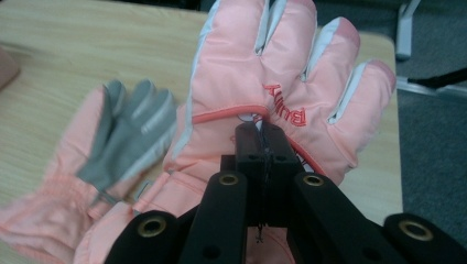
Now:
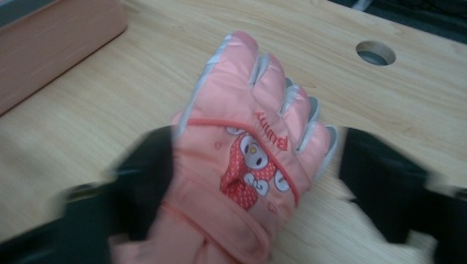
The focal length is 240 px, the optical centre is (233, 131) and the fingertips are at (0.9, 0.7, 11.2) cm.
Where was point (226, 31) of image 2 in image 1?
[107, 56]
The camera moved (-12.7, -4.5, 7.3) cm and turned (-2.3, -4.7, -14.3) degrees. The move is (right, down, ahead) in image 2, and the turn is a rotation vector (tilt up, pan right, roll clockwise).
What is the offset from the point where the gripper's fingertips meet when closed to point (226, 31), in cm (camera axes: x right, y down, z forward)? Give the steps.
Match in image 1: (107, 56)
Lens distortion: small
Without the rotation = (107, 56) rotated by (2.3, 4.7, 14.3) degrees = (152, 22)
Shift in x = 152 − 226 = -74 px
Pixels from centre = 152 − 233 = -81 px
Depth = (focal length × move right − pixels from centre × move ahead) / shift = (240 × (-12.7) − (-81) × 7.3) / (-74) = (-3048 − (-591.3)) / (-74) = -2456.7 / (-74) = 33.2 cm
Right of the camera ≈ -0.9 cm
Down from the camera ≈ -14.0 cm
From the fingertips = (right, down, depth) − fingertips = (-0.9, -14.0, 33.2) − (0.9, 0.7, 11.2) = (-1.8, -14.7, 22.0) cm
Is that point where the fingertips would close? no
